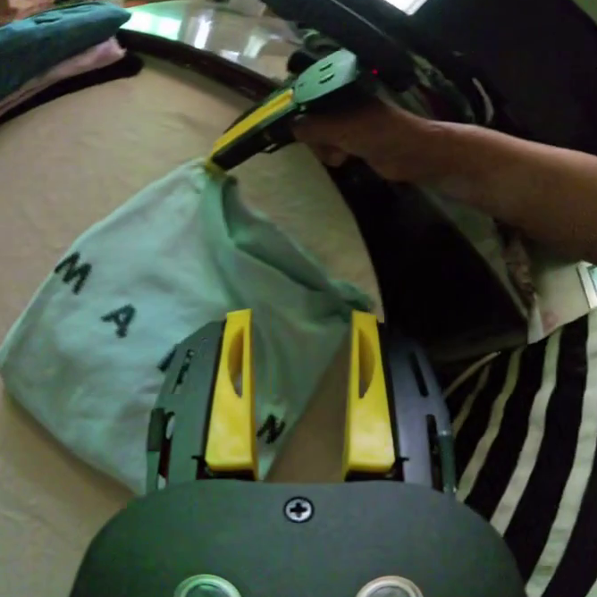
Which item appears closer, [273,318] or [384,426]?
[384,426]

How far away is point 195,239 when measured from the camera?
0.596 feet

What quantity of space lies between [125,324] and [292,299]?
124mm

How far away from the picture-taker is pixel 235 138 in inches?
6.67

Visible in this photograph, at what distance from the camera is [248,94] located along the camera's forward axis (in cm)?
28.7

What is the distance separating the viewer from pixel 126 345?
5.14 inches

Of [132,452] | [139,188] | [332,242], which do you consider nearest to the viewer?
[132,452]

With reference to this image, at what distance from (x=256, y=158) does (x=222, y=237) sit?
0.129 m

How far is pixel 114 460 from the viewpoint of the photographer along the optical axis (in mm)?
112

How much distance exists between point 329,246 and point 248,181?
106 mm

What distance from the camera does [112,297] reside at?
0.134 metres

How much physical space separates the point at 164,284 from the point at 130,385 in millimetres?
70

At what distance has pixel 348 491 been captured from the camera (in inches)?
1.77

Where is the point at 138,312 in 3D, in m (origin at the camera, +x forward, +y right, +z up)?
(0.141, -0.101, -0.007)

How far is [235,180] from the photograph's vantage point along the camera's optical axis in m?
0.213

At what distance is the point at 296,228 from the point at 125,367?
0.190 meters

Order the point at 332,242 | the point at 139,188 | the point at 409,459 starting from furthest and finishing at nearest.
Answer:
the point at 332,242 → the point at 139,188 → the point at 409,459

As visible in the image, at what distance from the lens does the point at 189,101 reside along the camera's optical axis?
0.802 ft

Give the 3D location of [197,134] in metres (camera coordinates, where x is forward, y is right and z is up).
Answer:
(0.232, -0.111, 0.181)

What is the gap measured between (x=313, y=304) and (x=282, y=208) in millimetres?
106

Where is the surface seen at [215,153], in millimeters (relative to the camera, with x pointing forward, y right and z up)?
(184, -68, 121)

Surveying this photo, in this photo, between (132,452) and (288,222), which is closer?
(132,452)
